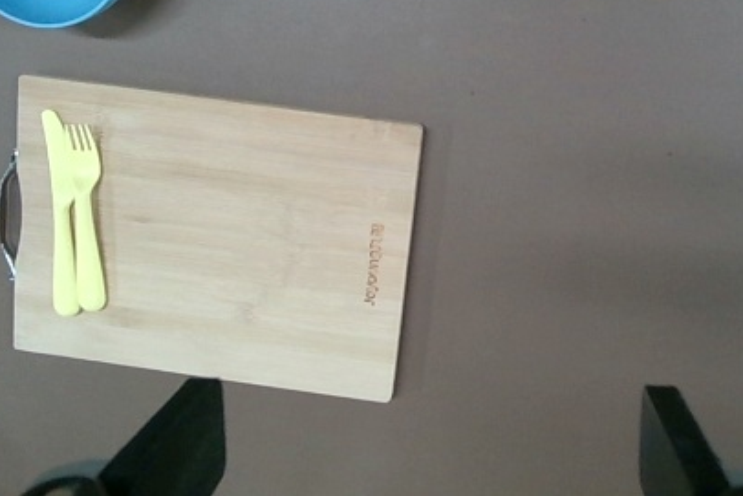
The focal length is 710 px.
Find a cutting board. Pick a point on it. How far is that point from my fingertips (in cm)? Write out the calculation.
Where the fingertips would meet: at (433, 424), depth ≈ 16.4 cm
Cutting board: at (255, 222), depth ≈ 58.0 cm
Forward = object depth - fingertip depth = 58.0 - 16.4 = 41.6 cm
Right of the fingertips ≈ -17.2 cm
Down from the fingertips ≈ -0.8 cm
Straight-line distance = √(forward² + right² + down²) = √(41.6² + (-17.2)² + (-0.8)²) = 45.0 cm
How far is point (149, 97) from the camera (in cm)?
56.8
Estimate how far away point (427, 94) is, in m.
0.572
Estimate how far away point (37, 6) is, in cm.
54.0
